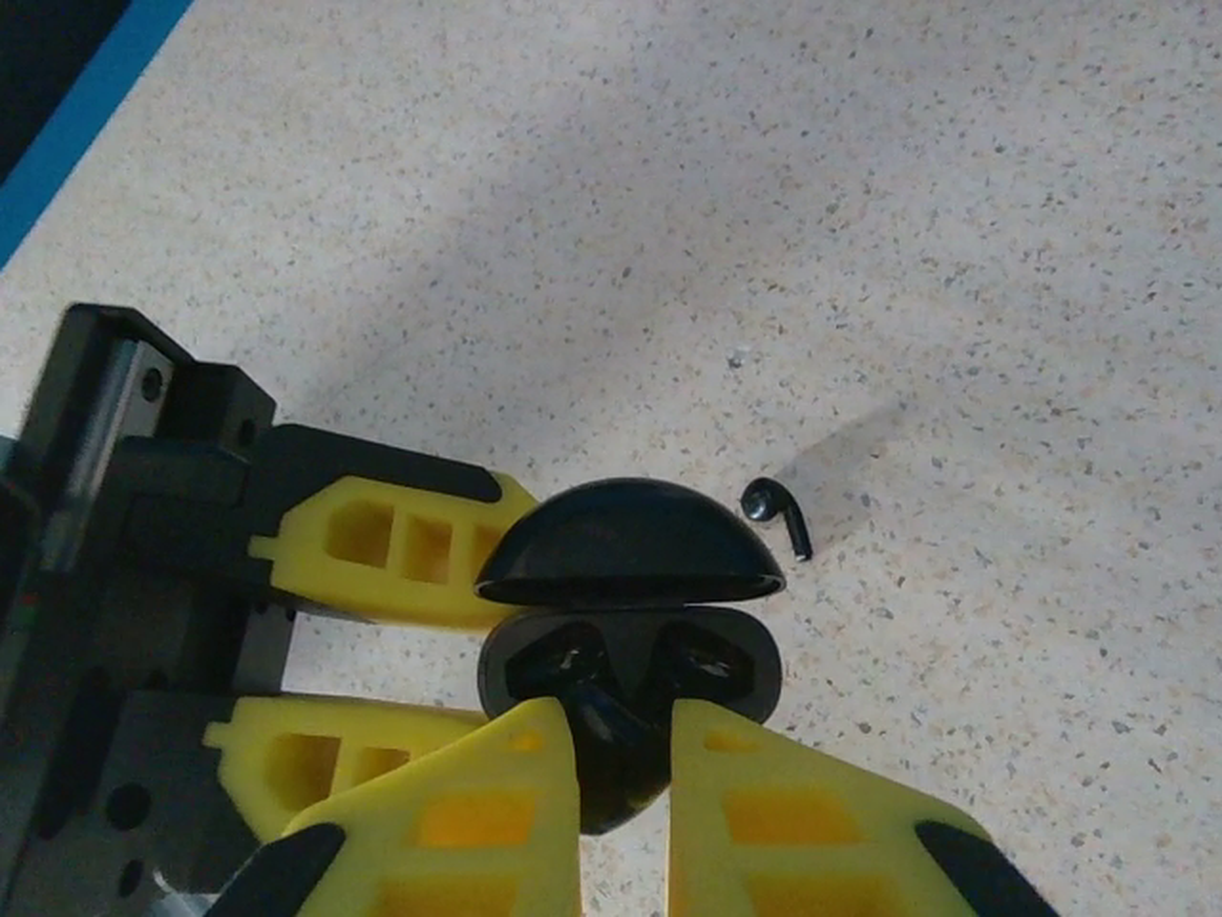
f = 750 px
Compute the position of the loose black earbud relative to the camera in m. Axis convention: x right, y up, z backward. 0.059, -0.012, -0.259
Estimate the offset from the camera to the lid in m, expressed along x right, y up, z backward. 0.002, -0.011, -0.108
